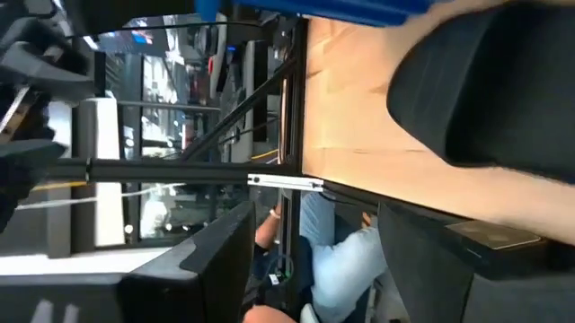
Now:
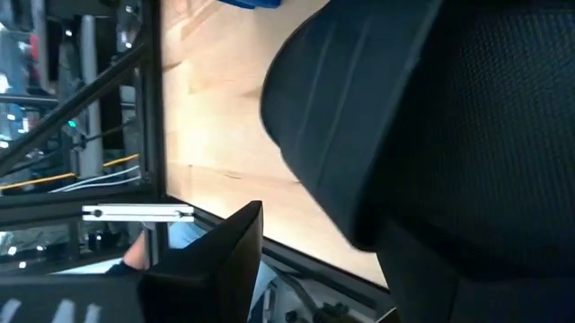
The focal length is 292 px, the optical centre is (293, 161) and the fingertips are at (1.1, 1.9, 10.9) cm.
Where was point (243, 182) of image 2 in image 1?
[368, 156]
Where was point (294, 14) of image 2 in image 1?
[416, 30]
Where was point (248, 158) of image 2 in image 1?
[372, 137]
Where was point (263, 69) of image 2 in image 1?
[390, 71]
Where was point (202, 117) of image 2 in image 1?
[336, 111]
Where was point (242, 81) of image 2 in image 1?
[370, 81]
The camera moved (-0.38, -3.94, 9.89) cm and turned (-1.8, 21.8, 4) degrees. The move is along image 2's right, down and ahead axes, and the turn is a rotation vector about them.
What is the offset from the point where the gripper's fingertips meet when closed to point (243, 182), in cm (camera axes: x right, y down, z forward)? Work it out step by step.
Match in image 1: (368, 156)
Lens distortion: small
Corrected for the turn = (368, 156) rotated by (1.8, -21.8, -4) degrees = (254, 146)
Disparity in y = 146 − 182 = -36 px
Pixels from centre = 146 − 161 = -15 px
Depth = (focal length × move down − pixels from centre × move ahead) / disparity = (292 × (-3.94) − (-15) × 9.89) / (-36) = (-1150.48 − (-148.35)) / (-36) = -1002.13 / (-36) = 27.8 cm
Right of the camera = (x − centre x) × depth / focal length = (243 − 293) × 27.8 / 292 = -4.8 cm
Down from the camera = (y − centre y) × depth / focal length = (182 − 161) × 27.8 / 292 = 2.0 cm
Offset = (right, down, depth) − fingertips = (-4.8, 2.0, 27.8) − (1.1, 1.9, 10.9) = (-5.9, 0.1, 16.9) cm
Between the fingers? no
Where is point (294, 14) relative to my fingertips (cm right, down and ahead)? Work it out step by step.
Match in image 1: (416, 30)
Lens distortion: small, but there's too little parallax to triangulate reliably
Depth by eye ≈ 20.2 cm
Right of the camera = (x − centre x) × depth / focal length = (294 − 293) × 20.2 / 292 = 0.1 cm
Down from the camera = (y − centre y) × depth / focal length = (14 − 161) × 20.2 / 292 = -10.2 cm
Offset = (right, down, depth) − fingertips = (0.1, -10.2, 20.2) − (1.1, 1.9, 10.9) = (-1.0, -12.1, 9.3) cm
Between the fingers? no
